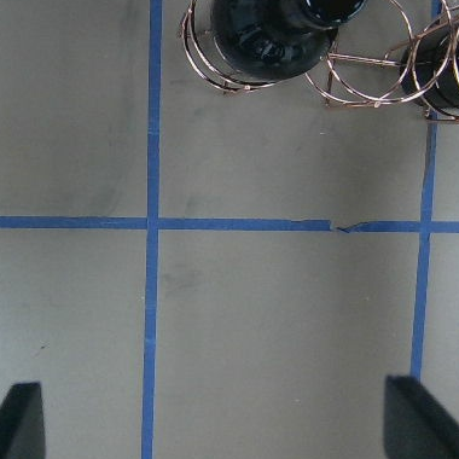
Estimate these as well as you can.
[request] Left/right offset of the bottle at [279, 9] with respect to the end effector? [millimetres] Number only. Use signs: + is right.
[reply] 39
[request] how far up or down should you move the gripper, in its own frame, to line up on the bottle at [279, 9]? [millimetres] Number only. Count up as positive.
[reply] 130
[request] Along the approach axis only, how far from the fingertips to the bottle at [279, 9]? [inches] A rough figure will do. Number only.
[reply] 4
